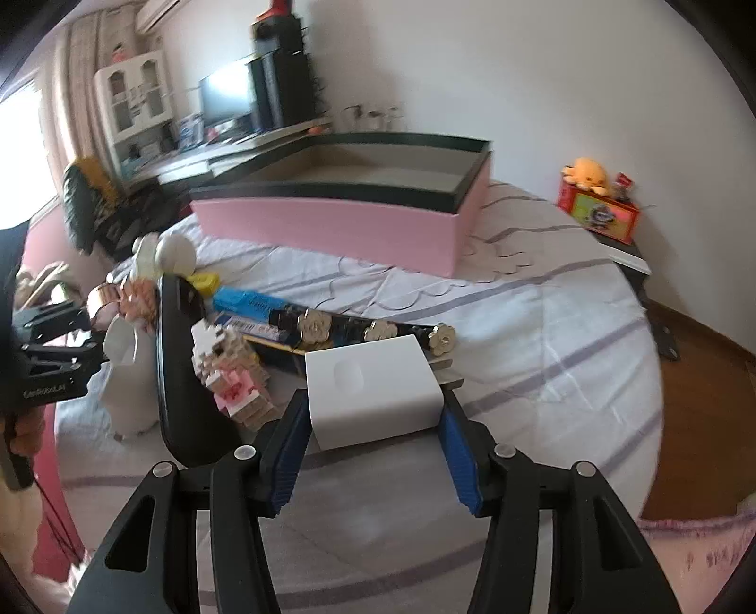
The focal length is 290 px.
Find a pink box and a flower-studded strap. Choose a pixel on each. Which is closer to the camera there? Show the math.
Pink box: at (331, 227), depth ≈ 20.4 cm
Flower-studded strap: at (372, 330), depth ≈ 13.4 cm
Comparison: 13.4 < 20.4
Closer: flower-studded strap
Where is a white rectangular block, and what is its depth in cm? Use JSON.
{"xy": [369, 387], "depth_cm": 10.2}
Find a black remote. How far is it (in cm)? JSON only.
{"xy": [180, 359], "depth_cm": 10.8}
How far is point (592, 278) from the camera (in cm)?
17.6
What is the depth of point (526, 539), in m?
0.042
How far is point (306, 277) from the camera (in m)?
0.204
